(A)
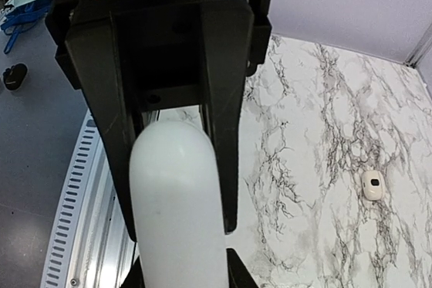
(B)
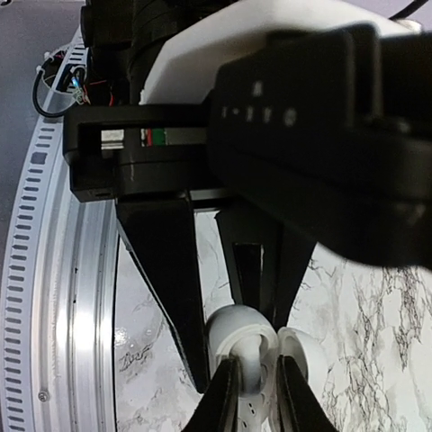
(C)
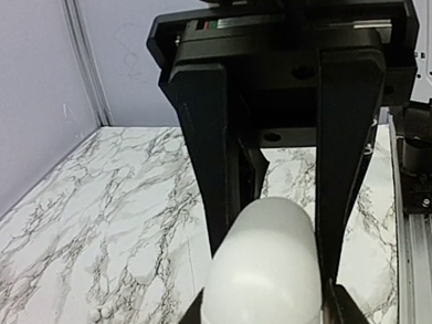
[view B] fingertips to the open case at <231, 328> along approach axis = 0.3 inches.
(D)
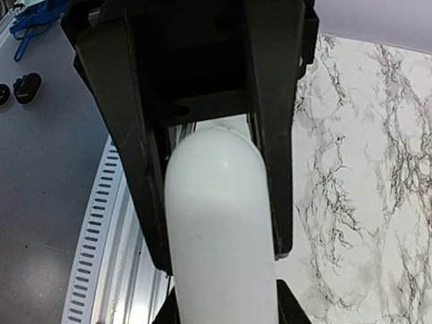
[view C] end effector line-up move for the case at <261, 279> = Left 0.1 inches, up 0.9 inches.
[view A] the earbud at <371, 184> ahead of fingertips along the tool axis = 8.8 inches.
